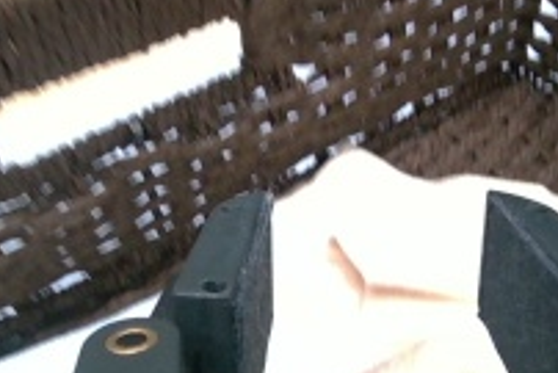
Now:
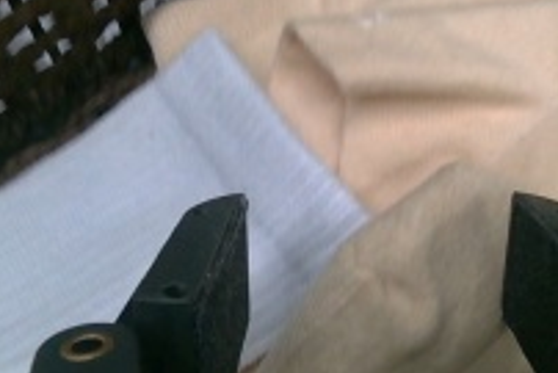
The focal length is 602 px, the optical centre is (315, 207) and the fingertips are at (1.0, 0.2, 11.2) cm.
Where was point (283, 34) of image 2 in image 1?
[328, 242]
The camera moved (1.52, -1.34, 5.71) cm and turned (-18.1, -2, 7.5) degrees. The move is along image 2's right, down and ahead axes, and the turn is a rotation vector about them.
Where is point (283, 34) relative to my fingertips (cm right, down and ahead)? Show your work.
Same point in image 1: (328, 242)
Lens distortion: small
Corrected for the turn = (328, 242) rotated by (18.1, 2, -7.5) degrees = (342, 45)
Parallax in x = 342 - 283 = 59 px
Pixels from centre = 342 - 315 = 27 px
Depth = (focal length * move right - pixels from centre * move ahead) / parallax = (602 * 1.52 - 27 * 5.71) / 59 = (915.04 - 154.17) / 59 = 760.87 / 59 = 12.9 cm
Right of the camera = (x - centre x) * depth / focal length = (283 - 315) * 12.9 / 602 = -0.7 cm
Down from the camera = (y - centre y) * depth / focal length = (34 - 207) * 12.9 / 602 = -3.7 cm
Offset = (right, down, depth) - fingertips = (-0.7, -3.7, 12.9) - (1.0, 0.2, 11.2) = (-1.7, -3.9, 1.7) cm
Between the fingers? no
